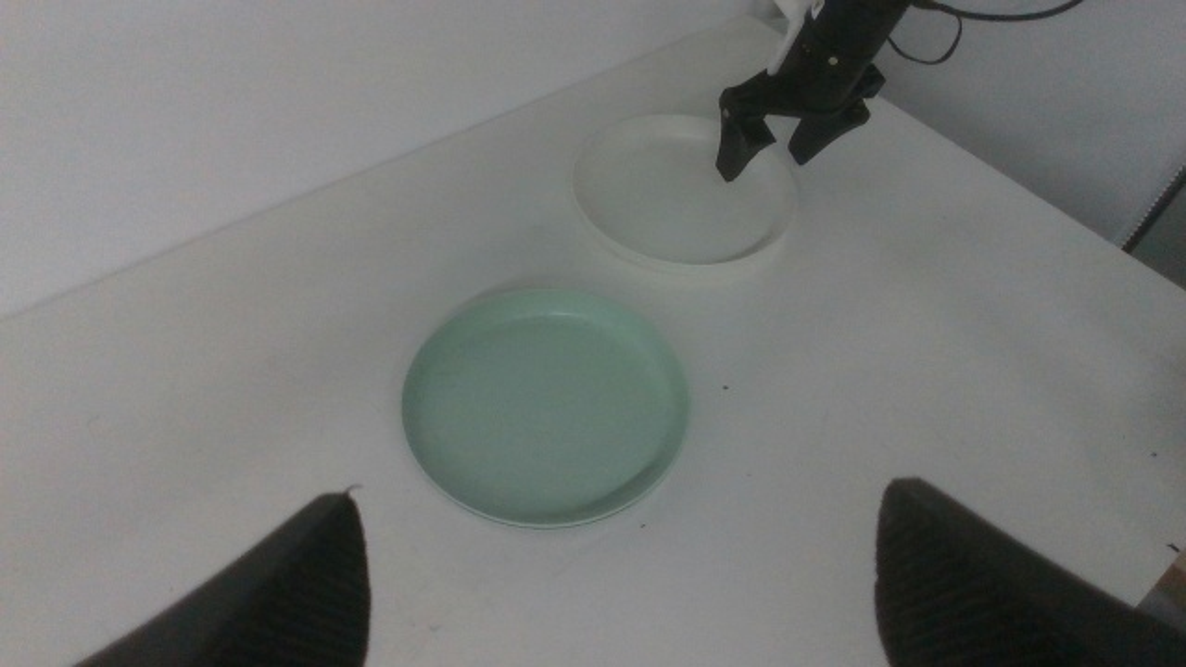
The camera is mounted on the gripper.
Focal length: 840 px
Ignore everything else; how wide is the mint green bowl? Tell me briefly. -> 0.186 metres
